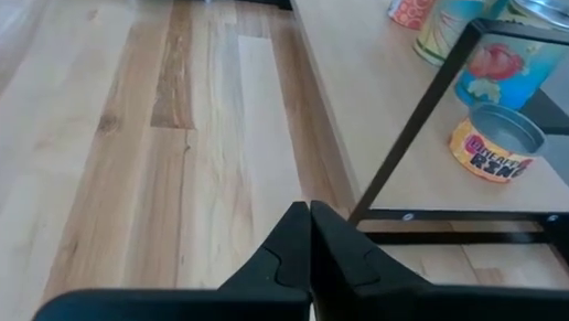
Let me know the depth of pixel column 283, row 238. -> approx. 78 mm
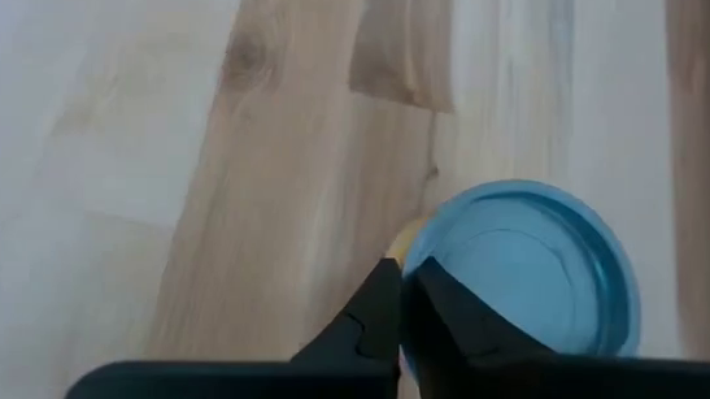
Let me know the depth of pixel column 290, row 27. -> approx. 137 mm
